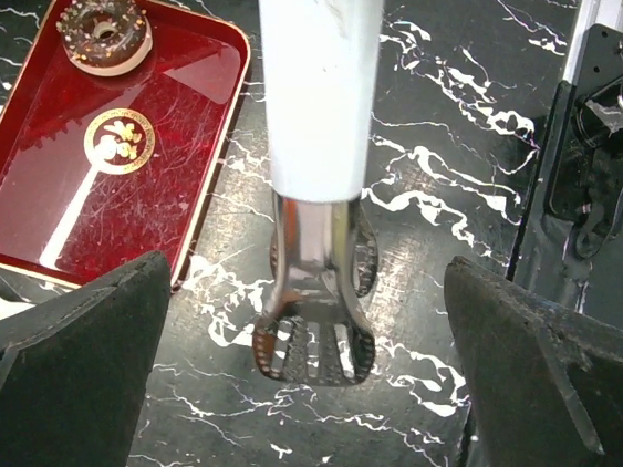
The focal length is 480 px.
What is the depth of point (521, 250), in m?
0.412
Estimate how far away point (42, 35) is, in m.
0.380
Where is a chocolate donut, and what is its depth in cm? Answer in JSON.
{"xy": [102, 24], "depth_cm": 38.8}
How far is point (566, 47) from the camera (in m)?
0.457
